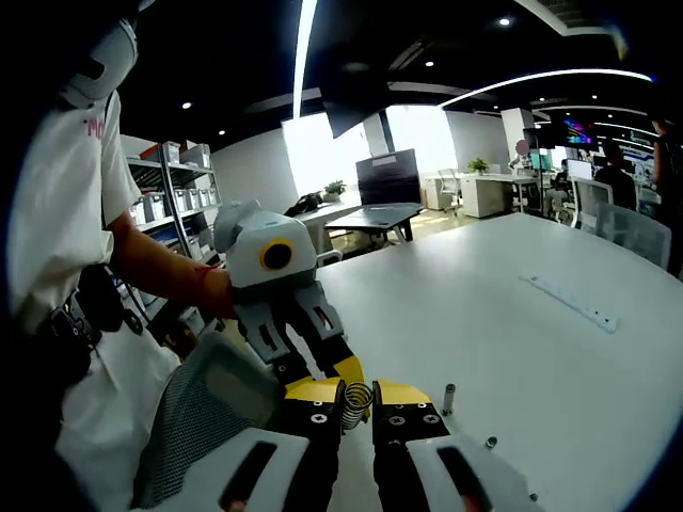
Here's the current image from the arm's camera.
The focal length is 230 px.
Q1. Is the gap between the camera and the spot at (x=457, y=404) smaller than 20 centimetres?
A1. no

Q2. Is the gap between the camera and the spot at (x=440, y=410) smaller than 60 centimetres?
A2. yes

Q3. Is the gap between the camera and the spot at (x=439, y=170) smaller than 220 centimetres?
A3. no

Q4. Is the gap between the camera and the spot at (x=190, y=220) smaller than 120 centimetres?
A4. no

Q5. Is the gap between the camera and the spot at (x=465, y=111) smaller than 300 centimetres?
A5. no

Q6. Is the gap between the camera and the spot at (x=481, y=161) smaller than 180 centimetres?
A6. no

